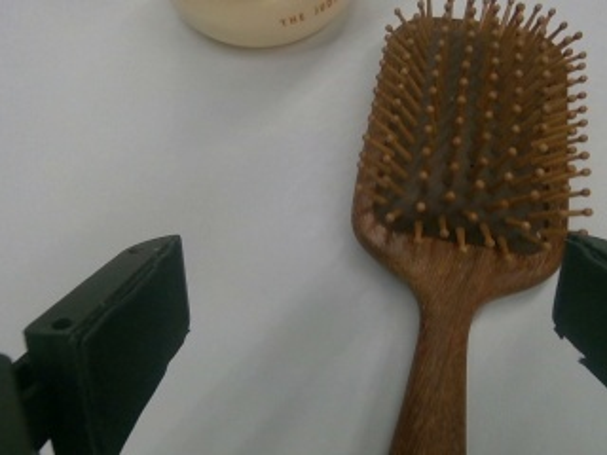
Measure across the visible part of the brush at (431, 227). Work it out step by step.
Physical size: about 8.1 cm
Edge pixels: (353, 227), (566, 227)
Apparent size = 566 - 353 = 213 px
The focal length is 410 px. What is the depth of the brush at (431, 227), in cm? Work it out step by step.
Depth = focal length * physical size / apparent size = 410 * 8.1 / 213 = 15.6 cm
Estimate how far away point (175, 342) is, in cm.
8.8
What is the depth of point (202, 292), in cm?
16.5
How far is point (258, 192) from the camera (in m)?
0.18
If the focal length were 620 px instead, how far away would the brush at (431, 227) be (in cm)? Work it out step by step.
Depth = focal length * physical size / apparent size = 620 * 8.1 / 213 = 23.6 cm
